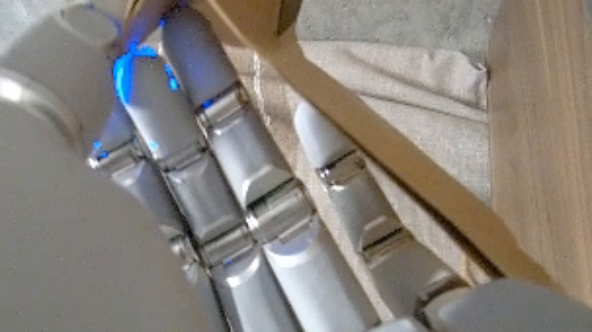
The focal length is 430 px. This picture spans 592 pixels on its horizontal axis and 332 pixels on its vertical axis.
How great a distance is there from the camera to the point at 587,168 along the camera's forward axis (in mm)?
407

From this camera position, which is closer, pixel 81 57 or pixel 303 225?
pixel 81 57

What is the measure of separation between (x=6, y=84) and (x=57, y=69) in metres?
0.011

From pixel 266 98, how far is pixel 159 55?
68.4 cm

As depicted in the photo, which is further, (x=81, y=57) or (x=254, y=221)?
(x=254, y=221)

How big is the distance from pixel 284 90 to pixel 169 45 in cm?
68.2

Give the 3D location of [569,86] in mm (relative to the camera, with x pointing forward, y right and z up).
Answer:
(475, 251, 63)

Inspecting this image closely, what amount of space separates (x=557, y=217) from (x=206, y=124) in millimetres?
414

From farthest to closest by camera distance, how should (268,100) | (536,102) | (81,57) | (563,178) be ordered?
(268,100) → (536,102) → (563,178) → (81,57)

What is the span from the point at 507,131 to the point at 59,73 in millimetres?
642

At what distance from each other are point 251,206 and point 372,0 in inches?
30.67

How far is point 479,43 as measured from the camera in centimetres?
84.9

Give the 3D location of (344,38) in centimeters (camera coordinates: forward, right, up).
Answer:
(87.9, 8.1, 21.2)

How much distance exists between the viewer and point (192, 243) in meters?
0.113

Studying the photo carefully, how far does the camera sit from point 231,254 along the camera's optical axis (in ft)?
0.365

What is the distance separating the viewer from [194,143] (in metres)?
0.117

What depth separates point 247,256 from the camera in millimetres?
111

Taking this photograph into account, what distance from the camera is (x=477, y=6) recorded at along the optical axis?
816 mm

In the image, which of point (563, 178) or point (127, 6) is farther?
point (563, 178)

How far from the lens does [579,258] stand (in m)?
0.383

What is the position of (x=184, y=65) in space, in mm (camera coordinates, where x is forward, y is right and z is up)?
(122, -32, 25)

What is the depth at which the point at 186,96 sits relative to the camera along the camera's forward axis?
0.399 feet

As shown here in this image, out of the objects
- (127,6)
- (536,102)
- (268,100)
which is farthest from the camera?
(268,100)
